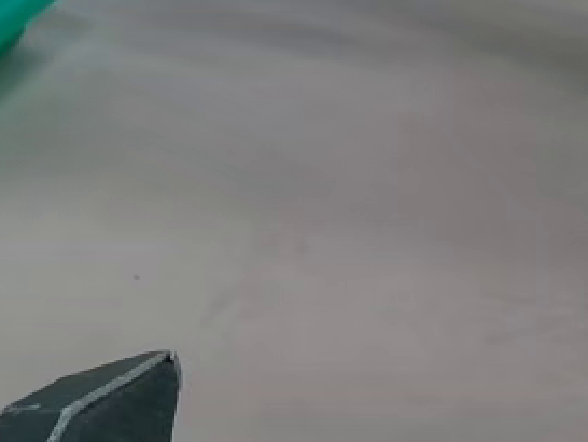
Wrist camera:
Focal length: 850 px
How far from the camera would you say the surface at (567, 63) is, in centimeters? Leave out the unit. 30.2
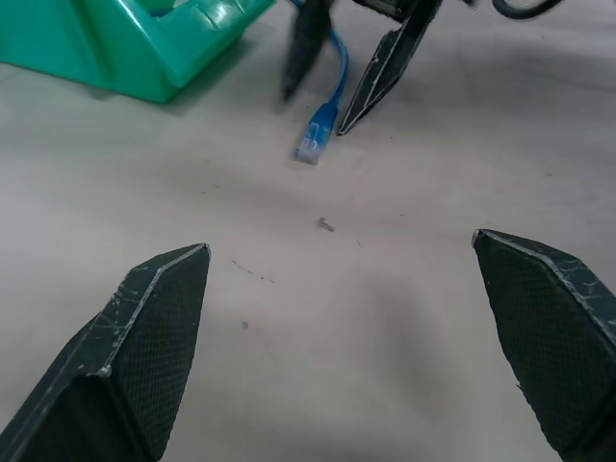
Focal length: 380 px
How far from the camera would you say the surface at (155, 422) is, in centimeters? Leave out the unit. 6.7
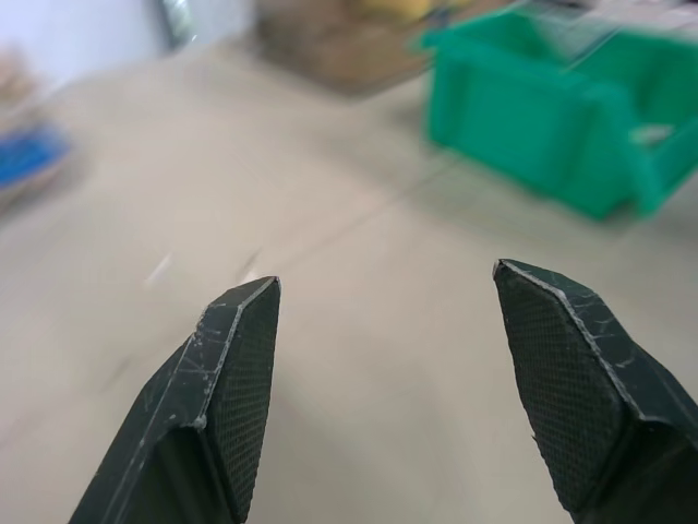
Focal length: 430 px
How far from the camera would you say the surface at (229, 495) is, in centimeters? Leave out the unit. 6.4
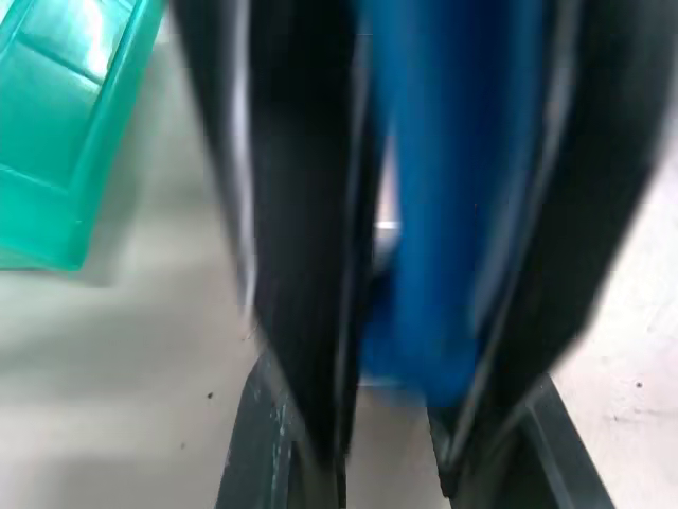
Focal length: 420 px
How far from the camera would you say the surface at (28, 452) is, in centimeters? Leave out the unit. 9.7
